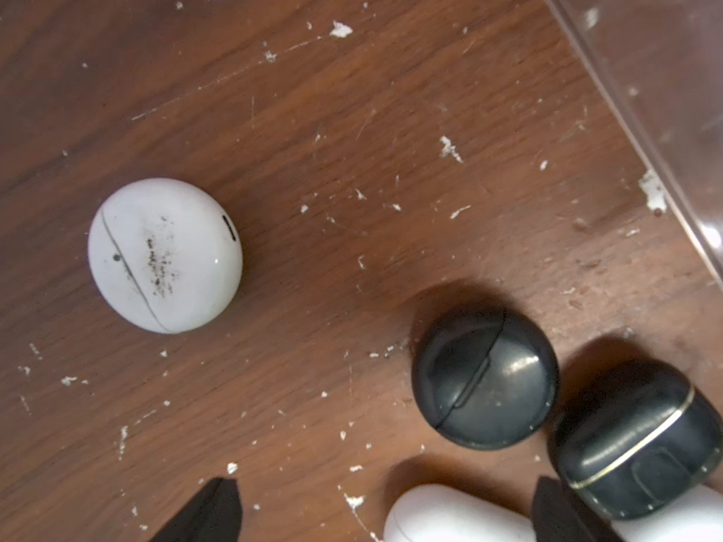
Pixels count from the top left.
[request] Is the round black case at (486, 376)'s width under 0.1 m?
[reply] Yes
[request] i need the depth for the squarish black case at (638, 438)
No need to be exact.
[reply] 0.13 m
[request] If you measured straight from the squarish black case at (638, 438) to the round black case at (486, 376) with a ruler, what would you get? No need to be exact.
[reply] 0.05 m
[request] Give me the depth of the round black case at (486, 376). No need to be exact.
[reply] 0.13 m
